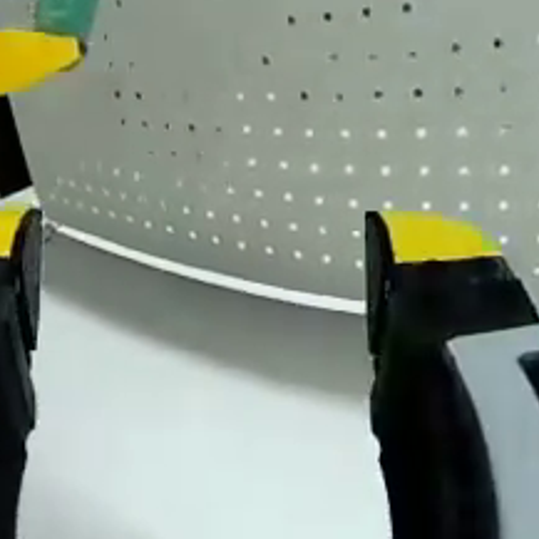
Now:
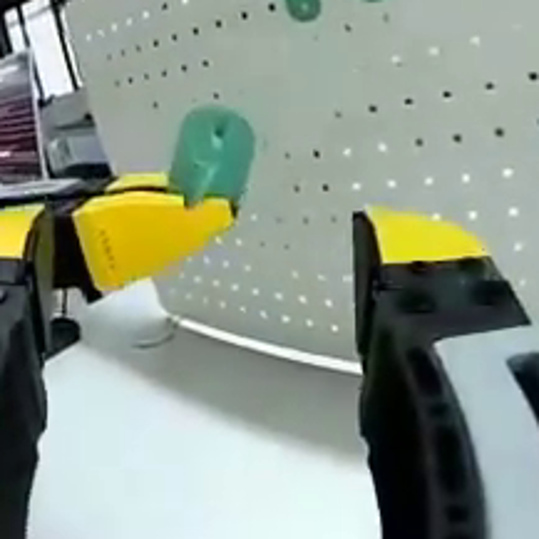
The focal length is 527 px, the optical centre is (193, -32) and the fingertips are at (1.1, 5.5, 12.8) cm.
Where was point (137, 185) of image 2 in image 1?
[12, 27]
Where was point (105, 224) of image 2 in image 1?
out of view
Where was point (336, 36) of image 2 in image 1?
out of view
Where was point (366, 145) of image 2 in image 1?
[228, 59]
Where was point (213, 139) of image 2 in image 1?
out of view
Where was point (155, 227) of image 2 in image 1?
[21, 53]
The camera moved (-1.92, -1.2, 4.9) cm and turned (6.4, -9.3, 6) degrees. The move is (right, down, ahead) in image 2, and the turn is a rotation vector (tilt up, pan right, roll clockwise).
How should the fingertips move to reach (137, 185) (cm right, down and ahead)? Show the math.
Match in image 1: (12, 27)
Lens distortion: too large to triangulate
Depth: about 17.9 cm
Right of the camera: about -2.0 cm
Down from the camera: about 7.9 cm
Offset = (right, down, depth) - fingertips = (-2.0, 7.9, 17.9) - (1.1, 5.5, 12.8) = (-3.1, 2.4, 5.1) cm
Is that point where the fingertips would close? no
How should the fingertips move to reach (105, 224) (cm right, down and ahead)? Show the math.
Match in image 1: out of view, so can't triangulate
Depth: about 14.6 cm
Right of the camera: about -2.7 cm
Down from the camera: about 7.9 cm
Offset = (right, down, depth) - fingertips = (-2.7, 7.9, 14.6) - (1.1, 5.5, 12.8) = (-3.8, 2.4, 1.8) cm
Is that point where the fingertips would close? no
